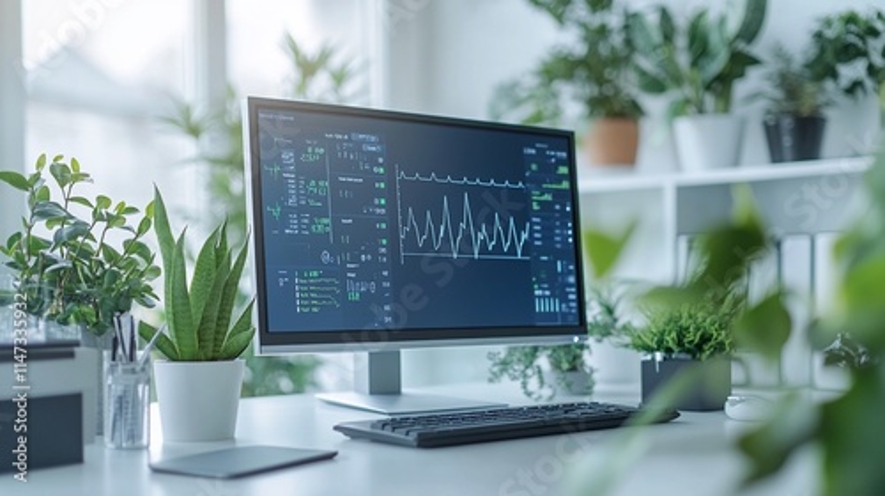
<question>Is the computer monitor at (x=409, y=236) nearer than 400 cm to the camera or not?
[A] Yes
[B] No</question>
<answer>[A]</answer>
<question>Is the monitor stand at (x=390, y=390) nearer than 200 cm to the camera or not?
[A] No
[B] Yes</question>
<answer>[A]</answer>
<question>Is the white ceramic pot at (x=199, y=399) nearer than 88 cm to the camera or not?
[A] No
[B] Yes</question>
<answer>[A]</answer>
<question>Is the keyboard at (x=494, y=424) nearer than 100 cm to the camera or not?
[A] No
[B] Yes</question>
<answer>[A]</answer>
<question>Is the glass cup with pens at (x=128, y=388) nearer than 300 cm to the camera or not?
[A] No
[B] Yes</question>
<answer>[B]</answer>
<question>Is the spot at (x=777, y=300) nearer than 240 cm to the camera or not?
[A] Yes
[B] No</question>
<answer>[A]</answer>
